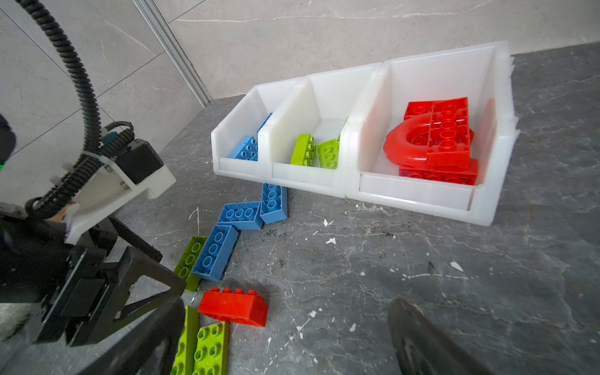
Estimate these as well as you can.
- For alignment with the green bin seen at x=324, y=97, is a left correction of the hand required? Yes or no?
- No
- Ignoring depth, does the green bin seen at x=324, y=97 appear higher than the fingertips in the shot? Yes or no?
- Yes
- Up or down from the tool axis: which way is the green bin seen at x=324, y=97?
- Up
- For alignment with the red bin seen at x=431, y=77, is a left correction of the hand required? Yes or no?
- No
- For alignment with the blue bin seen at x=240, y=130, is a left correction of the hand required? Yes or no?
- Yes
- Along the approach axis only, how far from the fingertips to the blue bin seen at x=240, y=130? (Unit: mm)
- ~336 mm
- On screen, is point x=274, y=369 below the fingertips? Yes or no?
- Yes
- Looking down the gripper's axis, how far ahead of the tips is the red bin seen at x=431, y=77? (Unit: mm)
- ~226 mm
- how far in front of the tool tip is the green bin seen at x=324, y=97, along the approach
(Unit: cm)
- ~31.9 cm
